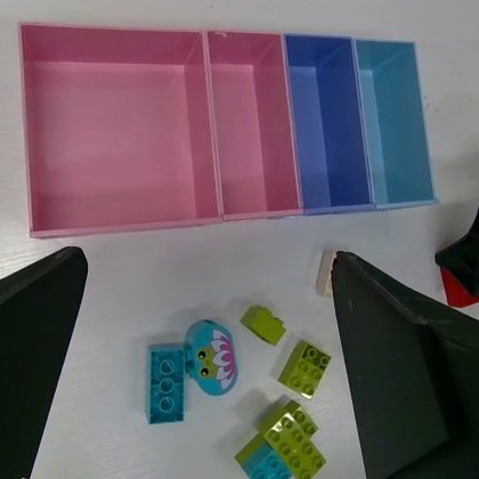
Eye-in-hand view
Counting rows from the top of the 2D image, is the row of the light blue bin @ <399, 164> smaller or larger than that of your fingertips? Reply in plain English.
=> The row number is smaller for the light blue bin @ <399, 164>.
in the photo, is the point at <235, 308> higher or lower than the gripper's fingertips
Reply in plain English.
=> The point at <235, 308> is lower in the photo.
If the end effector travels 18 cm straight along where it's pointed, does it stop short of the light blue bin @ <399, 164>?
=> Yep.
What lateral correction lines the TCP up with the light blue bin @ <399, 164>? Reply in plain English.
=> From here, 19.6 cm to the right.
